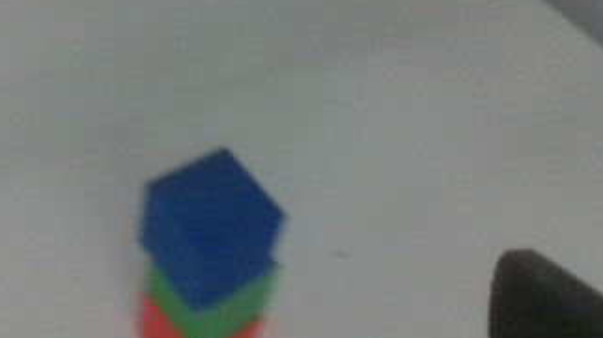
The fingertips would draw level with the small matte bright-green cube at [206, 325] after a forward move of 10 in.
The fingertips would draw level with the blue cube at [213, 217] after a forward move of 10 in.
